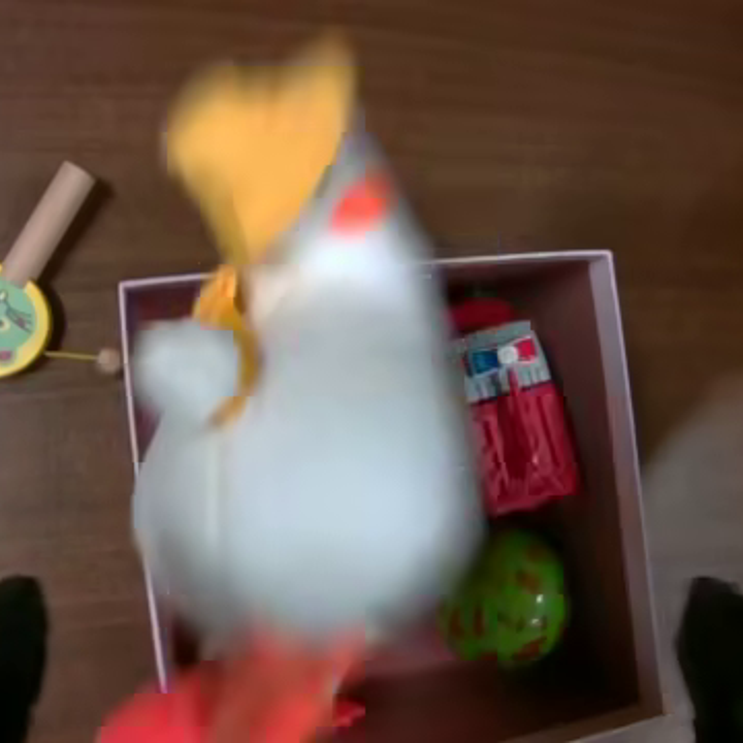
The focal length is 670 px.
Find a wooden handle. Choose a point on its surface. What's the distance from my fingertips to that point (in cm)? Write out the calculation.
Where the fingertips would meet: at (360, 609), depth: about 9.5 cm
Wooden handle: at (65, 195), depth: about 29.2 cm
Ahead = object depth - fingertip depth = 29.2 - 9.5 = 19.7 cm
Right of the fingertips: about -13.2 cm
Down from the fingertips: about -11.1 cm
Total distance = sqrt(ahead^2 + right^2 + down^2) = sqrt(19.7^2 + (-13.2)^2 + (-11.1)^2) = 26.2 cm
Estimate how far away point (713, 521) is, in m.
0.385
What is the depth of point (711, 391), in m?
0.390
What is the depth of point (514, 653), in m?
0.286
